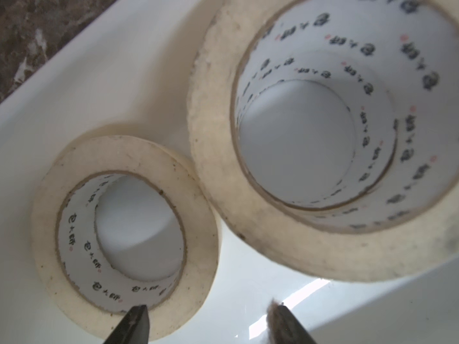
Across and up/down, how far is the single roll at x=201, y=241 from where the TCP is pointing? Measure in cm.
Left: 0.4 cm / up: 1.2 cm.

Can you tell how far the single roll at x=201, y=241 is from the camera? Measure in cm.
12.0 cm.

